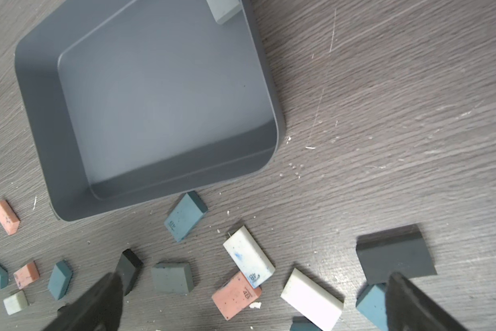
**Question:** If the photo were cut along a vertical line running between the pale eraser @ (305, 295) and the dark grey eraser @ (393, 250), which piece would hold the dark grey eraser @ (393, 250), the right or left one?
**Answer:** Right

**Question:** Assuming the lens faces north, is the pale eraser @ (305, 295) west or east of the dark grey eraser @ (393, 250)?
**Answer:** West

